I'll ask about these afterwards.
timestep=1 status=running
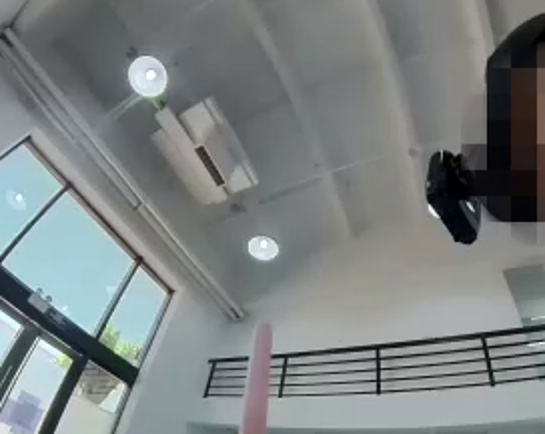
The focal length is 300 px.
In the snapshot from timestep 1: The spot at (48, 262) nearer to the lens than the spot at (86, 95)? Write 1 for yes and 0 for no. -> 1
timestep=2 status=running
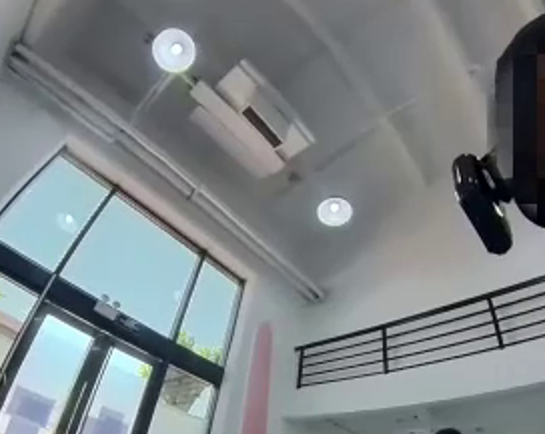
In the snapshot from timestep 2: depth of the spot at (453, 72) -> about 13.9ft
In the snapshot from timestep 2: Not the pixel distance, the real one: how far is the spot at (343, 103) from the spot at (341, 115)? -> about 0.6ft
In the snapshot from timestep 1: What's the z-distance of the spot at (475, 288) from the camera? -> about 14.0ft
